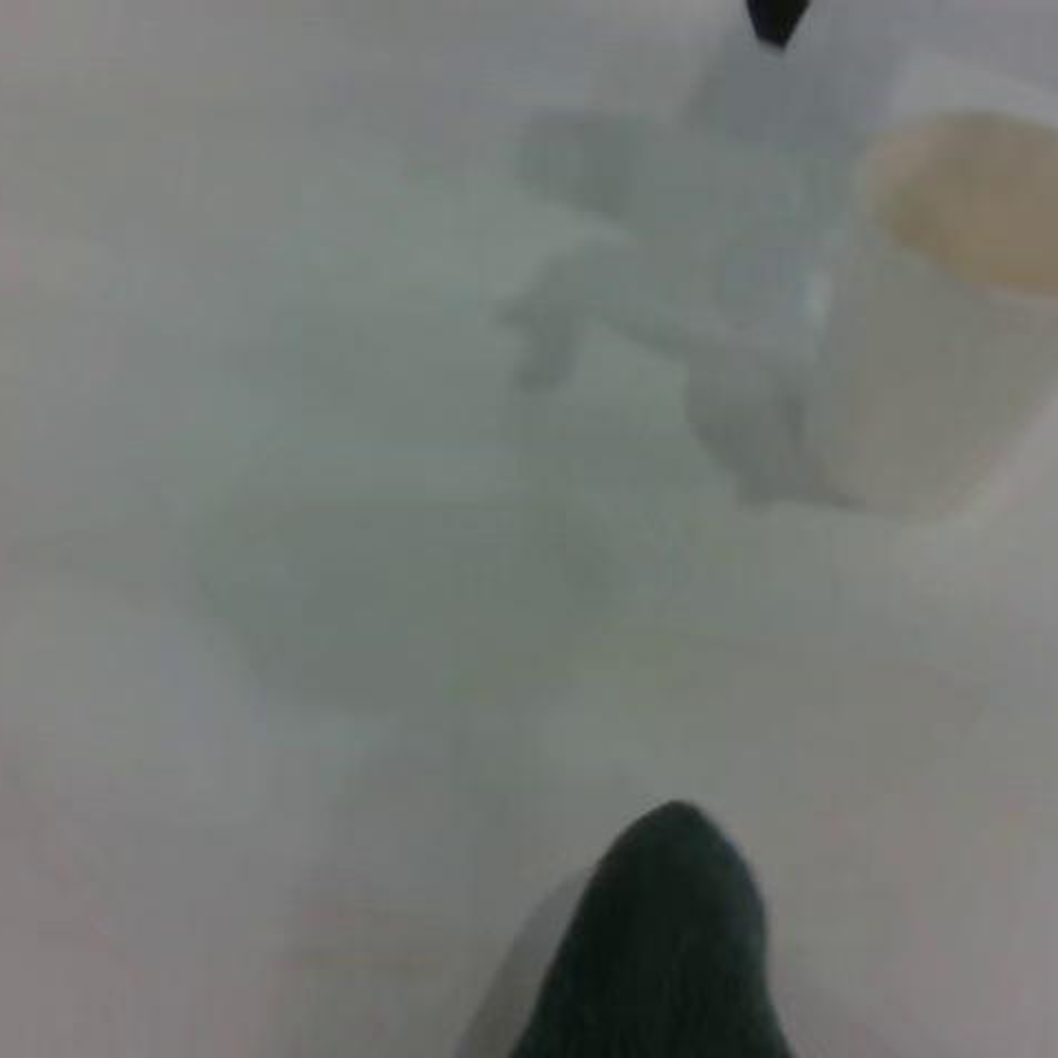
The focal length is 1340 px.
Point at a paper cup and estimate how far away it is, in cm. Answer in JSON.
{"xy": [962, 307], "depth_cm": 28.6}
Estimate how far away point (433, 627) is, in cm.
31.5
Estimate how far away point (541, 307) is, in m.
0.391
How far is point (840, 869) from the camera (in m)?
0.281
